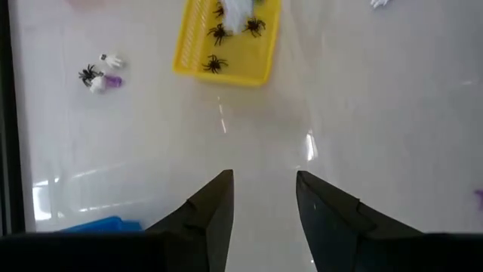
camera range to the blue basket at (111,224) ... 0.266 m
L/R of the black toy spider at (213,66) w.r.t. gripper ... left
jaw alignment to the small black spider at (89,74) ... left: 0.234 m, then up: 0.023 m
end effector to the black toy spider at (213,66) axial ... 0.246 m
EE-frame delta to the yellow basket at (245,50) ... left: 0.008 m, then up: 0.055 m, then forward: 0.254 m
EE-frame vertical error the blue basket at (111,224) ... down: 0.124 m
required lateral move for the blue basket at (111,224) ... left
